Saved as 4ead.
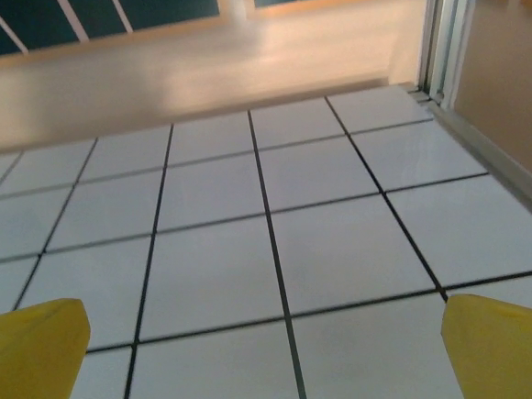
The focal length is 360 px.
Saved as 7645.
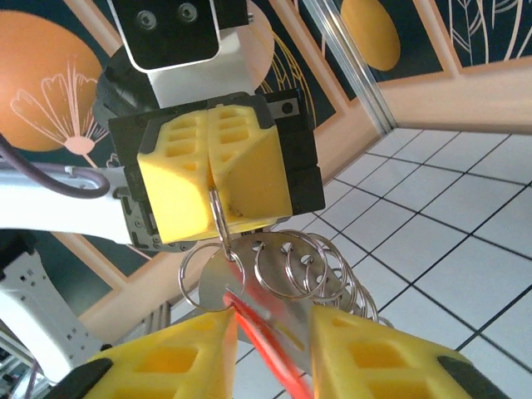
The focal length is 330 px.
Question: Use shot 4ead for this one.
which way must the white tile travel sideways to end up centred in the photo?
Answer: left

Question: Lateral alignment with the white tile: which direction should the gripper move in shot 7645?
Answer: right

